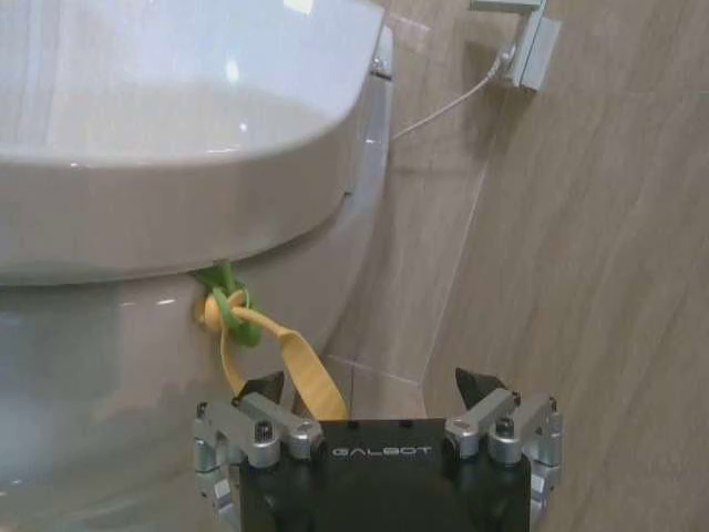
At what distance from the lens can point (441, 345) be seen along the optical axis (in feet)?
2.700

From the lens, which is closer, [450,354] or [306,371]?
[306,371]

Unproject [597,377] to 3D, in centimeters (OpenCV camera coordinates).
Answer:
(24.7, 8.1, 36.7)

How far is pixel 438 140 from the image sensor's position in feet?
2.501

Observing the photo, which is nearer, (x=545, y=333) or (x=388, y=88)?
(x=545, y=333)

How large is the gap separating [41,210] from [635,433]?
0.427 m

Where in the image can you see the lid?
(166, 121)

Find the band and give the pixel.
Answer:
[309,372]

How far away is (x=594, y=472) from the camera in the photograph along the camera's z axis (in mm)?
346

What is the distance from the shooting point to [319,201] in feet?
0.920

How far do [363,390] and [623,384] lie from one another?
57.8cm

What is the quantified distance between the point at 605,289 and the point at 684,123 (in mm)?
135

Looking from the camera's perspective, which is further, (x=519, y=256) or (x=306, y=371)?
(x=519, y=256)

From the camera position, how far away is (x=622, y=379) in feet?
1.106

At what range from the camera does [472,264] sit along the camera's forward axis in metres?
0.750

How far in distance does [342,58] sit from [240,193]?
22.1 centimetres

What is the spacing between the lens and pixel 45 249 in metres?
0.141

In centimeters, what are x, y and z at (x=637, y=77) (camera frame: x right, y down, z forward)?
(31.8, -16.8, 40.3)

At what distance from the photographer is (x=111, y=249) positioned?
15.5cm
